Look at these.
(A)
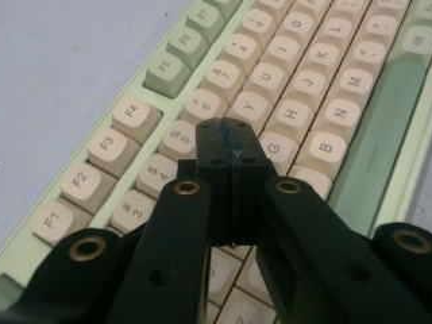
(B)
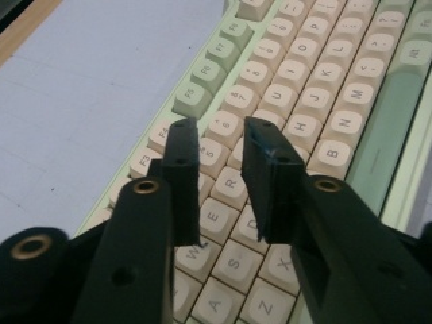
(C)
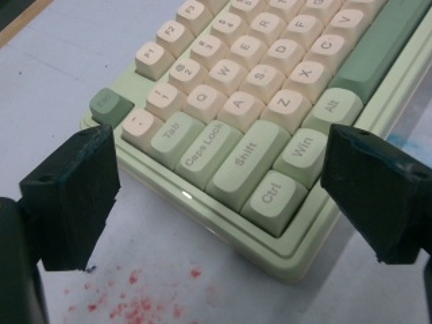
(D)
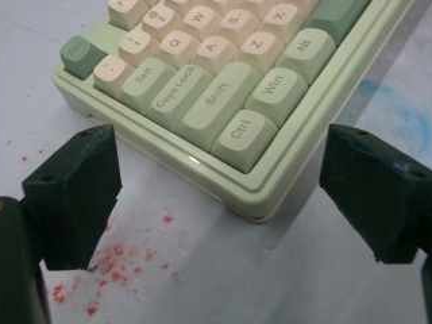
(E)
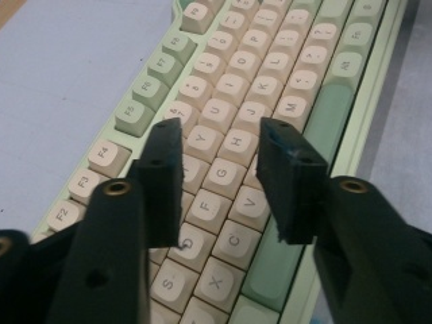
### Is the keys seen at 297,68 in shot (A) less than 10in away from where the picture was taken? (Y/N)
Y

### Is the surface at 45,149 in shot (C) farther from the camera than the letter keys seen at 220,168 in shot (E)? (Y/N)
Y

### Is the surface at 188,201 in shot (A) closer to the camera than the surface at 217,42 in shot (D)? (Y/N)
Y

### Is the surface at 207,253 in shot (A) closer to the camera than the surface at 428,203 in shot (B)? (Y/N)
Y

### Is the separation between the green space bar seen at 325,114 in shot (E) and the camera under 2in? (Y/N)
N

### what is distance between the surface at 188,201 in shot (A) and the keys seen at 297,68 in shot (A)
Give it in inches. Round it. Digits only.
4

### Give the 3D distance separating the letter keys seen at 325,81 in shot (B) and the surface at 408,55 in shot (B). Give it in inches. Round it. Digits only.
2

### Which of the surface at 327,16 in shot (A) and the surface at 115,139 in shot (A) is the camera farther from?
surface at 327,16 in shot (A)

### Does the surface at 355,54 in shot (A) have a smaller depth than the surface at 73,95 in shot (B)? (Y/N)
Y

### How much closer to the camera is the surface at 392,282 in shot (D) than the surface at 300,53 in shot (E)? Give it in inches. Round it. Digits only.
3

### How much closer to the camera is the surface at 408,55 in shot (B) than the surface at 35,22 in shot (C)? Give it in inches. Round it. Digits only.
6

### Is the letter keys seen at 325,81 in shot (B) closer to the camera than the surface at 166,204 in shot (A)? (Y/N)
N

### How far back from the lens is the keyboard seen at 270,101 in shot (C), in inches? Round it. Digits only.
5

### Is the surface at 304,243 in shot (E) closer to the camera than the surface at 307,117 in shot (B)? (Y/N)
Y

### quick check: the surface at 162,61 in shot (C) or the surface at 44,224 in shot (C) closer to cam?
surface at 44,224 in shot (C)

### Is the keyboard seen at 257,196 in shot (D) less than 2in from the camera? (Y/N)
N

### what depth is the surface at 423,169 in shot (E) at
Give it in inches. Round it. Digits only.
6

